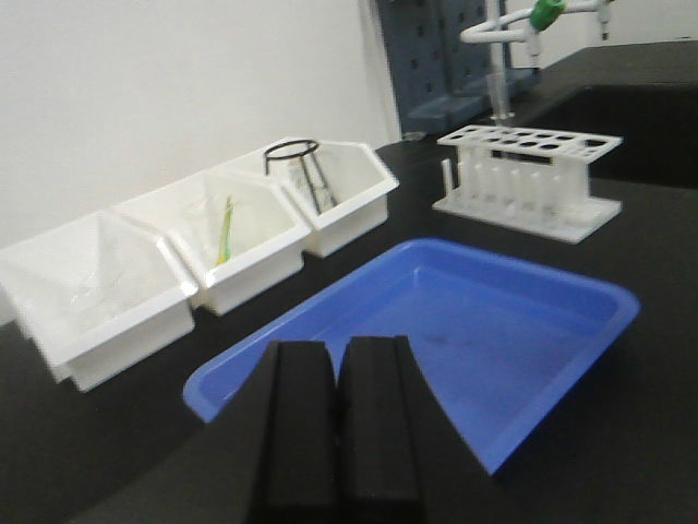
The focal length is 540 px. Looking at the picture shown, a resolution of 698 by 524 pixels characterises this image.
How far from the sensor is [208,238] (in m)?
0.774

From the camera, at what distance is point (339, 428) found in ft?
0.293

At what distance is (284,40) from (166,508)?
0.942 metres

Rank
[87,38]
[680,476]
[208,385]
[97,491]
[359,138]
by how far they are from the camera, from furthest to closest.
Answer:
[359,138], [87,38], [208,385], [97,491], [680,476]

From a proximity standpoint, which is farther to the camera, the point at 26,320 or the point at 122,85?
the point at 122,85

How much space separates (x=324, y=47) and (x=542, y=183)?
515mm

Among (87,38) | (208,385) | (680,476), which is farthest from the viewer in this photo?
(87,38)

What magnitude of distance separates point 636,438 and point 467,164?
43.9 centimetres

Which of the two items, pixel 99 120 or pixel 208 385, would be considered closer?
pixel 208 385

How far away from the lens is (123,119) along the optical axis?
775mm

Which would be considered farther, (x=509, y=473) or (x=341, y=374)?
(x=509, y=473)

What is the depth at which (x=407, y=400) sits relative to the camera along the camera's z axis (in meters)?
0.093

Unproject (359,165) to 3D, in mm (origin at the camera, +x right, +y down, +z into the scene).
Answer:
(31, -109, 776)

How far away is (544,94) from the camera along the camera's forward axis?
1226 mm

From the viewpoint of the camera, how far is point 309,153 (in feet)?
2.425

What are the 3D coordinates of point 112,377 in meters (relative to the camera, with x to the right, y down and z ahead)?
(-0.234, 0.142, 0.564)

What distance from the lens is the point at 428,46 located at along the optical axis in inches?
44.27

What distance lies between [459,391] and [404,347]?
35.7cm

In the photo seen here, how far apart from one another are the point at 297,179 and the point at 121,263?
0.253 m

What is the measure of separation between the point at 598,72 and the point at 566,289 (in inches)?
39.12

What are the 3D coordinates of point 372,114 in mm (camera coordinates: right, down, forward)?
(71, -259, 1097)

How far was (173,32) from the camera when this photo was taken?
0.797 m

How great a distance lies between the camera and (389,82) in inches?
43.11
